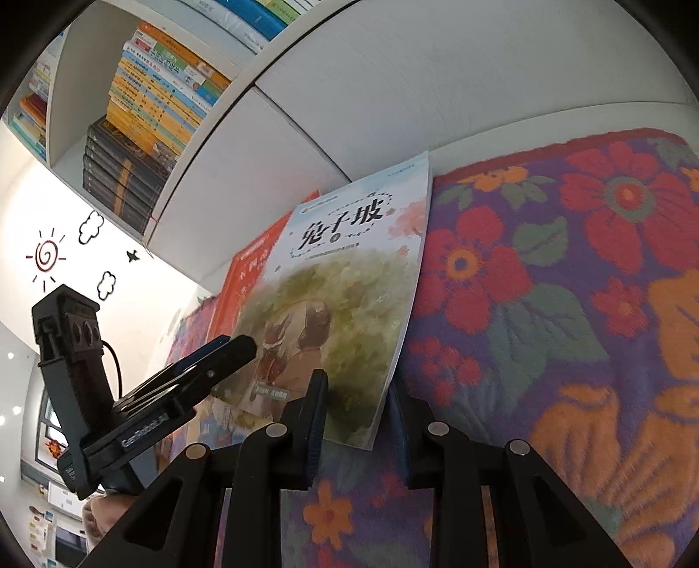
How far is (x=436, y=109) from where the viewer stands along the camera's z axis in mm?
195

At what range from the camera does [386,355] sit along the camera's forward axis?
0.404ft

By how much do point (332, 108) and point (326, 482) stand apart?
1.003ft

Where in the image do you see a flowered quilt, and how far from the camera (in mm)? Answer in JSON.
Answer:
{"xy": [546, 306], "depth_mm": 92}

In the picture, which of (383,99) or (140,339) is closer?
(383,99)

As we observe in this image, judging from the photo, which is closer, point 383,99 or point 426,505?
point 426,505

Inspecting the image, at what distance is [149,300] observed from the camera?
52.83 inches

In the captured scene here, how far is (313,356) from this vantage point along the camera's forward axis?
15.0cm

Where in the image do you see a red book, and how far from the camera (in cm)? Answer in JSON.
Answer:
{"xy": [249, 271], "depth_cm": 30.4}

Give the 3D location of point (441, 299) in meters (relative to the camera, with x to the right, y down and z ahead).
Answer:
(0.045, -0.005, 0.130)

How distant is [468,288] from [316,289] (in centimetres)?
9.9

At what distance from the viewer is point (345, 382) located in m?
0.13

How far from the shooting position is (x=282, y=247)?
255 millimetres

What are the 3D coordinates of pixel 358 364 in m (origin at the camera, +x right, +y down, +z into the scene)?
(0.003, 0.027, 0.130)

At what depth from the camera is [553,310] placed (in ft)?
0.29

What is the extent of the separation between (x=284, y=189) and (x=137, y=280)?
1589mm

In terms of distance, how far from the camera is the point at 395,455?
0.340ft

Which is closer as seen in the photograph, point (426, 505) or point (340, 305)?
point (426, 505)

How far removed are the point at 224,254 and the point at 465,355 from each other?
0.48 meters
